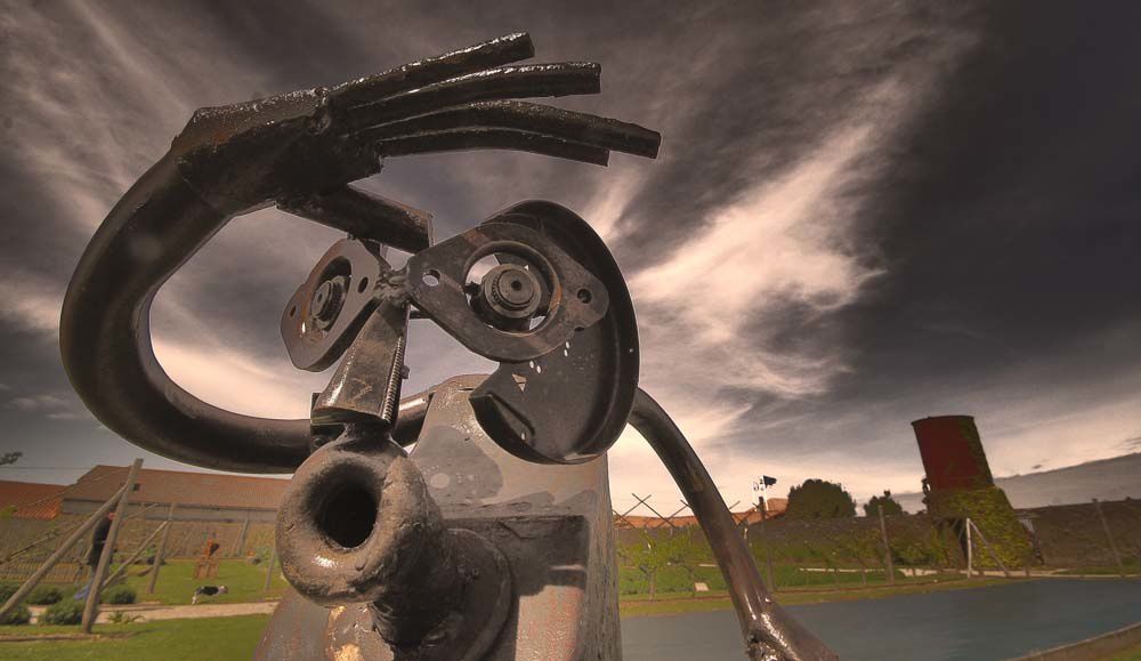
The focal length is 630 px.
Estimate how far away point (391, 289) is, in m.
0.629
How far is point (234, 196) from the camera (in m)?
0.583
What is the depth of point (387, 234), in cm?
71.0
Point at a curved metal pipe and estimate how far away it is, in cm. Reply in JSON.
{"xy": [128, 346], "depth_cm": 65.8}
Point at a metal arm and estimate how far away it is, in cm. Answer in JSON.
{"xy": [310, 188], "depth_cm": 61.2}
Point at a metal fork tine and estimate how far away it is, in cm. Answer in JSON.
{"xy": [526, 123], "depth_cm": 66.0}
